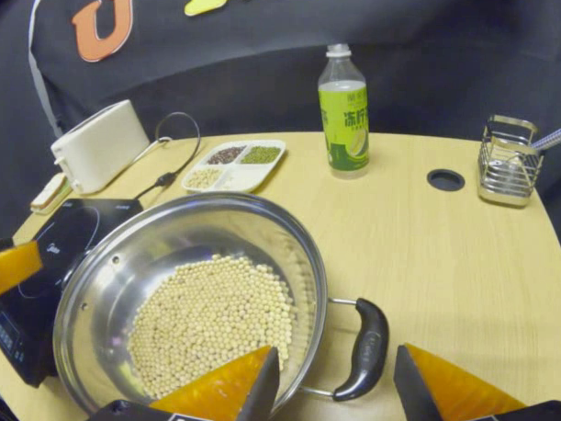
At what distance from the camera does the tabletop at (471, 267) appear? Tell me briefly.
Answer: 25.5cm.
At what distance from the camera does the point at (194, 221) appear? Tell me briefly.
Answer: 32.0cm.
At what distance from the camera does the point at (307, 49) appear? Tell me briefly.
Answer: 54.8cm.
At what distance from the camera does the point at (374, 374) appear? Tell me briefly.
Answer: 14.6cm.
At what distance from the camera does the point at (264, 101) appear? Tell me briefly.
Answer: 66.5cm.
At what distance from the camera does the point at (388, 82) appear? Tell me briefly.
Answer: 54.3cm.
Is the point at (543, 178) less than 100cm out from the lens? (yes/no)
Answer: yes
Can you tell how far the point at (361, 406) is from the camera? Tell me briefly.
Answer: Close to 17.7cm.
